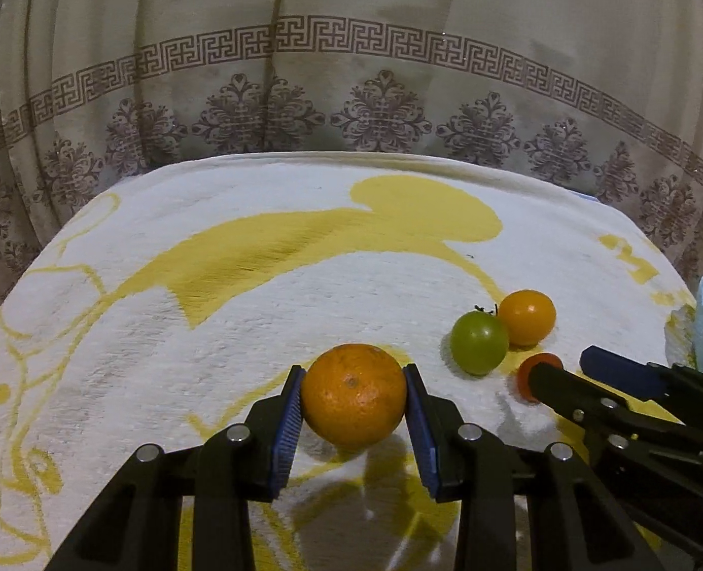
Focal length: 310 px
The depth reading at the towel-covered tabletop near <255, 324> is 18 cm.
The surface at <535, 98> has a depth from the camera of 35 cm.
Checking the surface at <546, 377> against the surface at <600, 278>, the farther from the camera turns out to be the surface at <600, 278>.
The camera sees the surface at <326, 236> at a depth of 24 cm.
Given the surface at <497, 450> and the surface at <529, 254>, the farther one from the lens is the surface at <529, 254>.
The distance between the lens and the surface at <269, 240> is 22 cm.
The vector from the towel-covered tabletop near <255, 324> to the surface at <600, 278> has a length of 30 cm.
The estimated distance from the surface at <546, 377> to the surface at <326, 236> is 18 cm.
